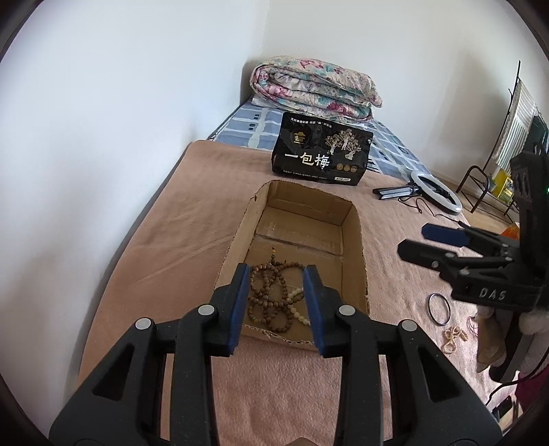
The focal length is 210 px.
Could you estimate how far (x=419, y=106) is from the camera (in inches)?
50.65

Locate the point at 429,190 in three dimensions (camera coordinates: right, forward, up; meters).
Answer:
(0.509, 0.560, 0.086)

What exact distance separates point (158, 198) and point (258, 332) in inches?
12.38

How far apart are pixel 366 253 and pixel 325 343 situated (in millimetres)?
332

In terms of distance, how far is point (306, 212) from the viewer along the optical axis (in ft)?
1.30

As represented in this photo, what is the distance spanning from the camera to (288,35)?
42.22 inches

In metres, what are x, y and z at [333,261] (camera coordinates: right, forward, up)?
(0.095, 0.330, -0.073)

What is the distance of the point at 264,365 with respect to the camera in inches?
8.01

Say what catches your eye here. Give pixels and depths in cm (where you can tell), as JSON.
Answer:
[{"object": "open cardboard box", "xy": [357, 247], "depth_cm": 29.9}, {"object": "black snack bag", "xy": [323, 151], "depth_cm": 46.9}, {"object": "small pale bead bracelet", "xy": [453, 338]}, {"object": "folded floral quilt", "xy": [312, 89], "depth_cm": 96.1}, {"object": "long brown wooden bead string", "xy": [268, 295]}, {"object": "dark metal bangle", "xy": [438, 309]}]

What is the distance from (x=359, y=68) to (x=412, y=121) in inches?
25.83

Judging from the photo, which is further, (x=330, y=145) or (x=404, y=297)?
(x=330, y=145)

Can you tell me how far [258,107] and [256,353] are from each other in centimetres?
107.4

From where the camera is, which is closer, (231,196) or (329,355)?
(329,355)

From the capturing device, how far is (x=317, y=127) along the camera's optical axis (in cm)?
43.9

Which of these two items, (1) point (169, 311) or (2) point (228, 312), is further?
(1) point (169, 311)

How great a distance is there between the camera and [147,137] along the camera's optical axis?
0.32m

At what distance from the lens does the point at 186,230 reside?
1.080 feet

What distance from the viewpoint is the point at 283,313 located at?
0.820 ft
